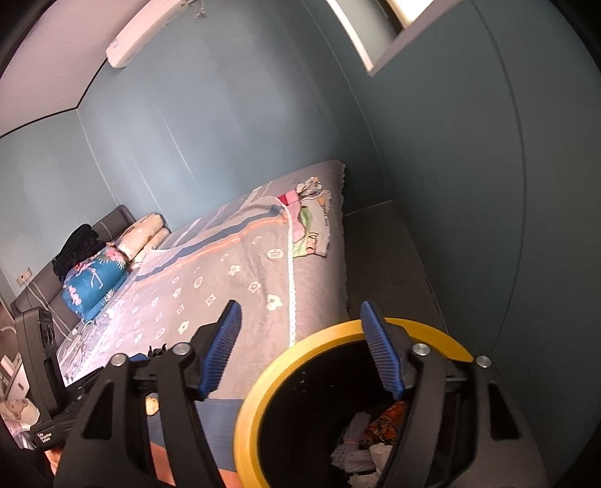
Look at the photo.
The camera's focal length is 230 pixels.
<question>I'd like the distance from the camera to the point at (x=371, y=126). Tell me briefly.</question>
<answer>Around 1.25 m.</answer>
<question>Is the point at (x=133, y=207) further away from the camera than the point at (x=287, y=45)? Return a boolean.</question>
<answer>true</answer>
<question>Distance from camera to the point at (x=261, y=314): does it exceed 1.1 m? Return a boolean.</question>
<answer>false</answer>
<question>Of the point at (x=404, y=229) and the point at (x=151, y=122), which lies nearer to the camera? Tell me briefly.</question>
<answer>It looks like the point at (x=404, y=229) is nearer.</answer>
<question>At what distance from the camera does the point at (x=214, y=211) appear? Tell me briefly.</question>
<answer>It's roughly 1.84 m from the lens.</answer>
